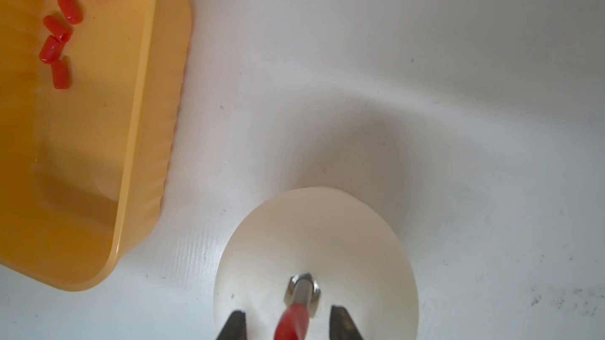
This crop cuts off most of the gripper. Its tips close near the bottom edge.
Question: L/R offset to the red sleeve at <288, 334> from the tips?
Answer: right 0.1 cm

